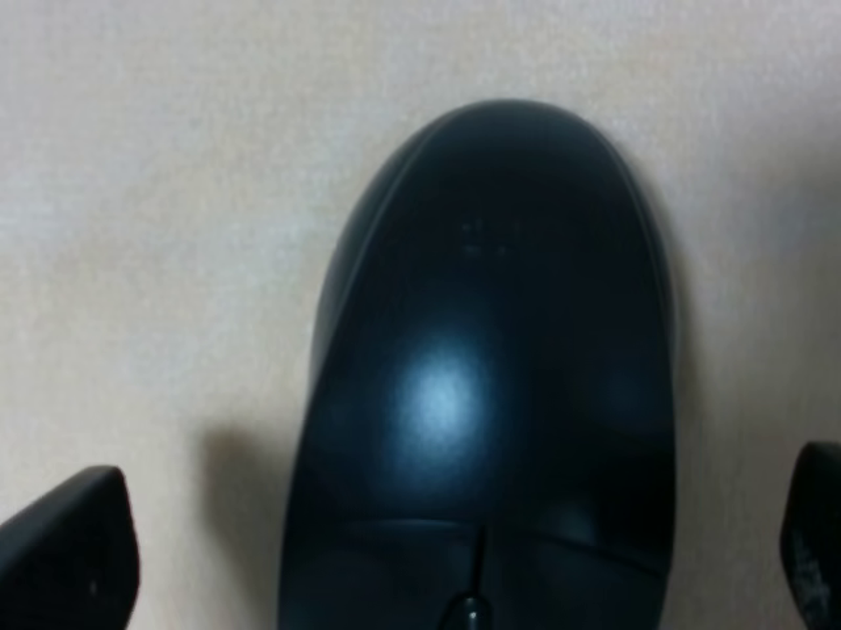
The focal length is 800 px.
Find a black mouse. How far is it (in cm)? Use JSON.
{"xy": [482, 482], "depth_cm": 10.9}
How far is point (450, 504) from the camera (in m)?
0.109
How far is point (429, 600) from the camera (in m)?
0.111
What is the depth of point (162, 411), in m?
0.147
